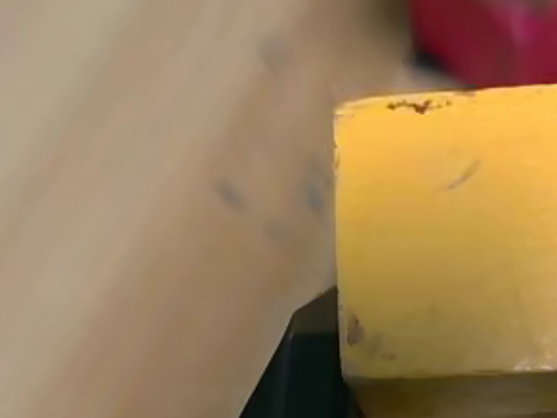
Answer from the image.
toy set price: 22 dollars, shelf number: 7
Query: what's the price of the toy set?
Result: 22 dollars
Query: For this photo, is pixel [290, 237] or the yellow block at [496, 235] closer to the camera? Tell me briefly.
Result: That's the yellow block at [496, 235].
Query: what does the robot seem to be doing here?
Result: picking up or moving a block
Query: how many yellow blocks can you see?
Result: just one
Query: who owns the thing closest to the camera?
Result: i can't tell who owns it from a photo.
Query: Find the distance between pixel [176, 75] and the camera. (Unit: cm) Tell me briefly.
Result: That's 18.9 cm.
